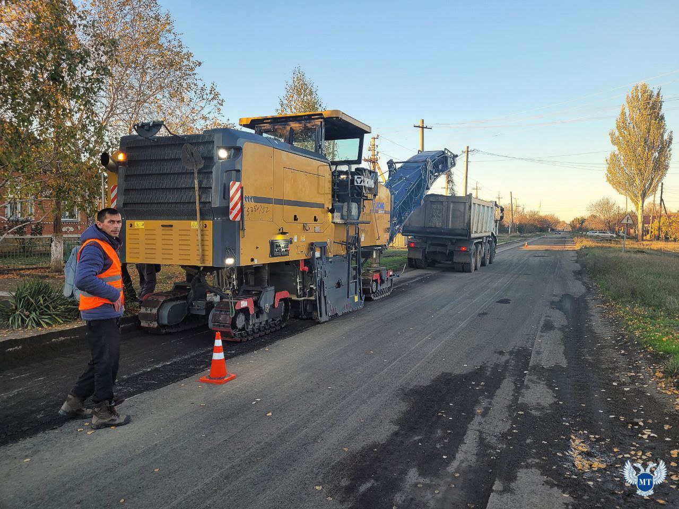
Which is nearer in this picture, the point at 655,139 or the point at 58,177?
the point at 58,177

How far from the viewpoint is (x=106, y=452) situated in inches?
152

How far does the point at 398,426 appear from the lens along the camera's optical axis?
14.7 feet

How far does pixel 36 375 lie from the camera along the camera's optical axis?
568cm

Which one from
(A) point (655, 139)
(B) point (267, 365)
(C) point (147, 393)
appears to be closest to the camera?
(C) point (147, 393)

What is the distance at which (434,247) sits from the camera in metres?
19.4

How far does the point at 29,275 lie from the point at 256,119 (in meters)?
8.31

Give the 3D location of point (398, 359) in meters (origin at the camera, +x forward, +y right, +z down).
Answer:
(6.79, 0.90, 1.59)

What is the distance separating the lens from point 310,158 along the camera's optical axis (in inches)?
336

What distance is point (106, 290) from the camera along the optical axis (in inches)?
165

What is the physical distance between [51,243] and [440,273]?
14076 millimetres

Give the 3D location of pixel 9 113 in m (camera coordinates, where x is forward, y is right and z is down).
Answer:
(8.48, -6.27, -2.67)

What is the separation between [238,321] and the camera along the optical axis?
7254 millimetres

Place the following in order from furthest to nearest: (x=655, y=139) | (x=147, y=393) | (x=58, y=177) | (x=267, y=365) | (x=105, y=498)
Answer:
(x=655, y=139), (x=58, y=177), (x=267, y=365), (x=147, y=393), (x=105, y=498)

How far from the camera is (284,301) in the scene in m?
8.66

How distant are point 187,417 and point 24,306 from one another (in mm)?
4816

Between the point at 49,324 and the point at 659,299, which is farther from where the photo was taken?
the point at 659,299

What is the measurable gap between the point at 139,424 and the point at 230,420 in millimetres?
867

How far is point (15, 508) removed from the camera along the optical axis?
3059 millimetres

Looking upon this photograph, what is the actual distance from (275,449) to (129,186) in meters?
5.28

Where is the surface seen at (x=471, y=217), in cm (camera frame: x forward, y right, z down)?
(1839, 545, -154)

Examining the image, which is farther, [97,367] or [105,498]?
[97,367]

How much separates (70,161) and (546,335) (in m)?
10.2
